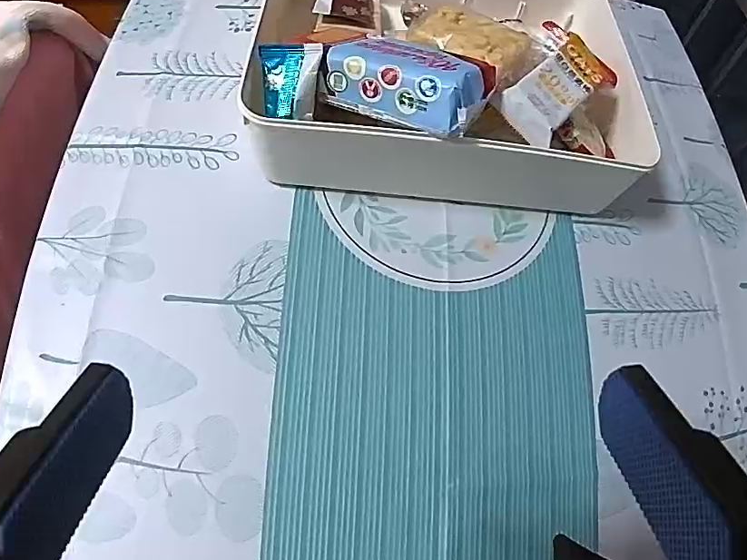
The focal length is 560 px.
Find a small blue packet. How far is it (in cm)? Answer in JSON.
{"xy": [284, 83], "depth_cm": 38.8}
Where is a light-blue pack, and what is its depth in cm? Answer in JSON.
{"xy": [408, 83], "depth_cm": 35.6}
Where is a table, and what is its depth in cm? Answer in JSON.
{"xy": [145, 250], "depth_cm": 39.8}
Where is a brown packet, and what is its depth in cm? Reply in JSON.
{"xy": [349, 5], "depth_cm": 49.3}
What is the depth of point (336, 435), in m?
0.347
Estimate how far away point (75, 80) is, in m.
0.738
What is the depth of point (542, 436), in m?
0.359
